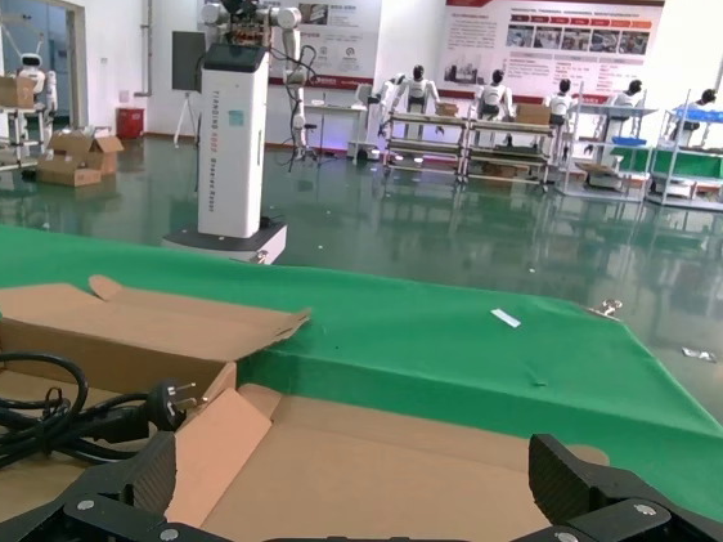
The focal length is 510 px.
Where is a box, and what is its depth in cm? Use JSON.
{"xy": [530, 113], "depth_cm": 567.5}
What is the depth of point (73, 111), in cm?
611.2
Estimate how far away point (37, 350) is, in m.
0.483
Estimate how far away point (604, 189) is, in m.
5.672
